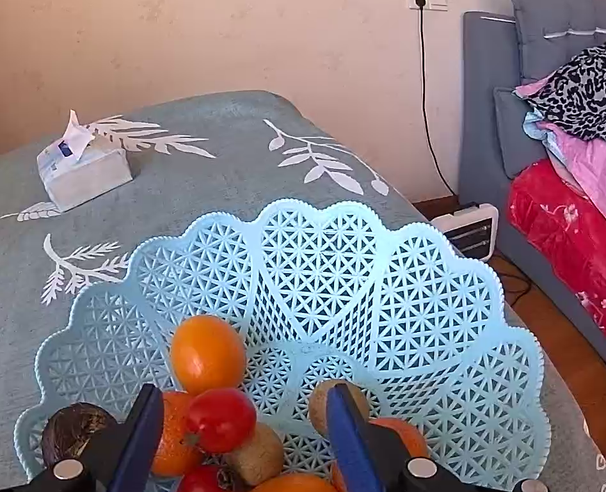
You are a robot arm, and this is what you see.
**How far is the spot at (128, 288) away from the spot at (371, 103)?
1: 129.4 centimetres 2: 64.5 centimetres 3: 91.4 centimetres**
1

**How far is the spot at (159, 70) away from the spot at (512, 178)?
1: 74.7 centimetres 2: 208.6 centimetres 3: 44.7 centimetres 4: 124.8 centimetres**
4

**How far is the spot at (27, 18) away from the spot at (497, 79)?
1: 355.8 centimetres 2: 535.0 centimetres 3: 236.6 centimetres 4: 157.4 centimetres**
4

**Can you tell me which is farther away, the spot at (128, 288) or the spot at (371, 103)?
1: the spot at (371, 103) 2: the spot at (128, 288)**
1

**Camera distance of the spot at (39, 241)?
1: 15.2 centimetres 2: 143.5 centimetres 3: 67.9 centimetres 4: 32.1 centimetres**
4

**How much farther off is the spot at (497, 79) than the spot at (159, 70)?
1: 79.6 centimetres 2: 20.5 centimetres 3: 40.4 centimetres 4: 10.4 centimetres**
2

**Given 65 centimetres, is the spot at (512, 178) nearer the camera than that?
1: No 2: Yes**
1

